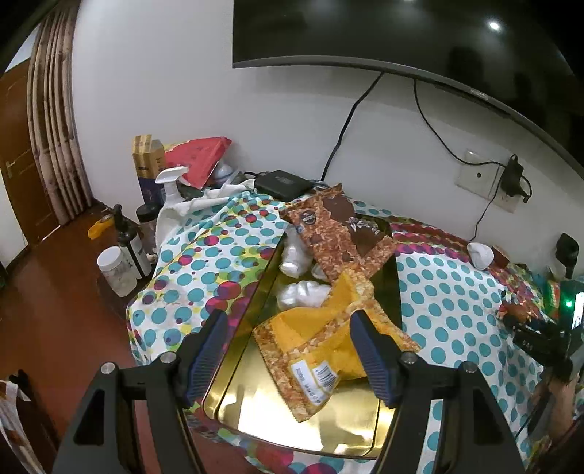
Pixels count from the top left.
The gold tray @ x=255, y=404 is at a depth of 181 mm.
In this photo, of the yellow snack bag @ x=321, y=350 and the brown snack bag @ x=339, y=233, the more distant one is the brown snack bag.
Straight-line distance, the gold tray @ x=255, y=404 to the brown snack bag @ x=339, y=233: 213 mm.
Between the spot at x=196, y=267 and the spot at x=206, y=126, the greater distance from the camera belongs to the spot at x=206, y=126.
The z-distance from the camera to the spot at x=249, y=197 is 487 mm.
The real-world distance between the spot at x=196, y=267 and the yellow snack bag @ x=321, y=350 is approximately 229 mm.
